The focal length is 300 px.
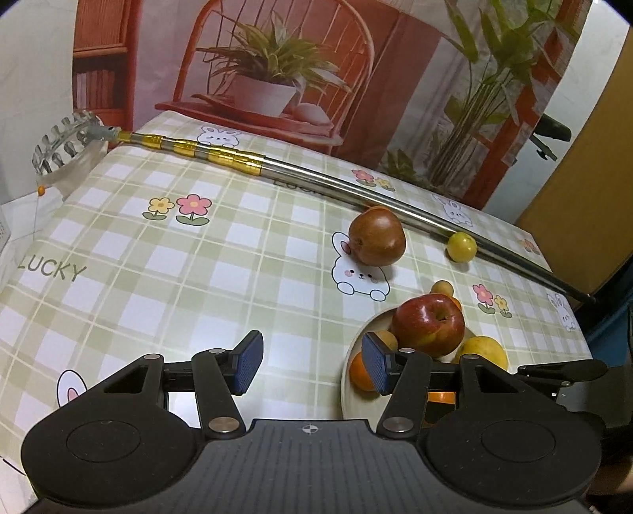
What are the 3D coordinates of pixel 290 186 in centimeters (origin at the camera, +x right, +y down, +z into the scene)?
(-2.8, -11.6, 40.9)

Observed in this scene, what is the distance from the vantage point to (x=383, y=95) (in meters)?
0.590

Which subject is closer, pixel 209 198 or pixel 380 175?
pixel 209 198

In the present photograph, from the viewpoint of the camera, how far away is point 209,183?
1.178 feet

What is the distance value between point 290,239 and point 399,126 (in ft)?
1.661

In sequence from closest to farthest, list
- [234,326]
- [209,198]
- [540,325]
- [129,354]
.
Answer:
[129,354] < [234,326] < [209,198] < [540,325]

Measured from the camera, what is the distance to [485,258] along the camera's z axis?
1.496 feet

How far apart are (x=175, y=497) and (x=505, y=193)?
1.389 metres

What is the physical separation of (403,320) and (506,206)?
1.210 metres

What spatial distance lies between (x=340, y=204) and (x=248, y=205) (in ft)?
0.439

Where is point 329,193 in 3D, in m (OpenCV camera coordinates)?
(0.026, -0.104, 0.409)

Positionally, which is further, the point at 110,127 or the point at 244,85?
the point at 244,85

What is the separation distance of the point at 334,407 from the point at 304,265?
0.151 metres

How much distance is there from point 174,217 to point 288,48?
0.464 metres

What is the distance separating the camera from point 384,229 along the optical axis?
12.36 inches

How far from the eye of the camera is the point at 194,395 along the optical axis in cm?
19.6

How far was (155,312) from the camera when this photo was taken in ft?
0.747

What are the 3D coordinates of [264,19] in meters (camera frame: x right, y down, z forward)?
(-0.097, -0.509, 0.444)

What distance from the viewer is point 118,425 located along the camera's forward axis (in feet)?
0.169

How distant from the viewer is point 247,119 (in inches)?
24.62

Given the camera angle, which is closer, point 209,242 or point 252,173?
point 209,242

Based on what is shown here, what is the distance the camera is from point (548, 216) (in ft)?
1.936

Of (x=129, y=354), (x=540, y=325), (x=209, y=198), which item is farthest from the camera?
(x=540, y=325)
